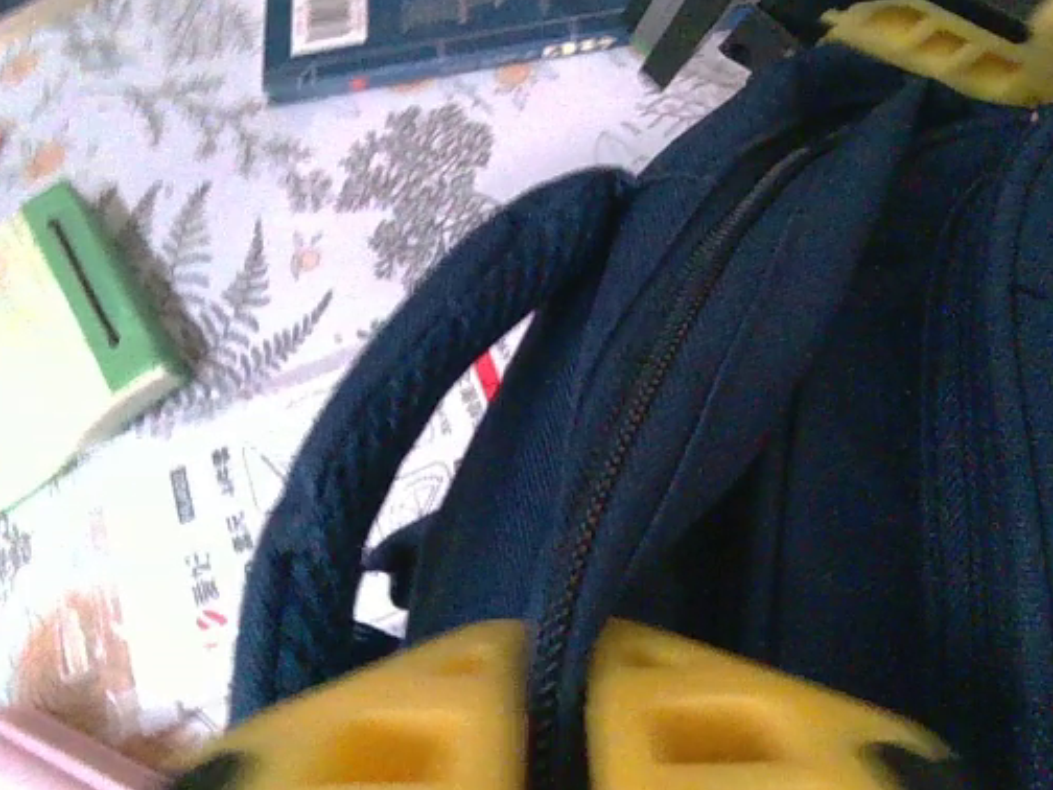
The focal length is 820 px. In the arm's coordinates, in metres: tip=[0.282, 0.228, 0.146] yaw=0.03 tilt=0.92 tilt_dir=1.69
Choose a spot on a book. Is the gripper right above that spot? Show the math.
Book: pixel (24, 345)
Where the gripper would land: (553, 657)
Error right in the picture ≈ -0.184 m
Error up in the picture ≈ 0.111 m
Picture right, in the arm's axes = (cos(yaw), sin(yaw)) = (cos(0.03), sin(0.03)) = (1.000, 0.030)
Picture up, in the arm's axes = (-sin(yaw), cos(yaw)) = (-0.030, 1.000)
Move = error right × picture right + error up × picture up = -0.184 × (1.000, 0.030) + 0.111 × (-0.030, 1.000) = (-0.187, 0.105) m
New position = tip + move = (0.282, 0.228) + (-0.187, 0.105) = (0.095, 0.333) m
Distance to move = √((-0.187)² + 0.105²) = 0.214 m
Lined up (within 0.02 m)? 0.214 ≥ 0.02, so no
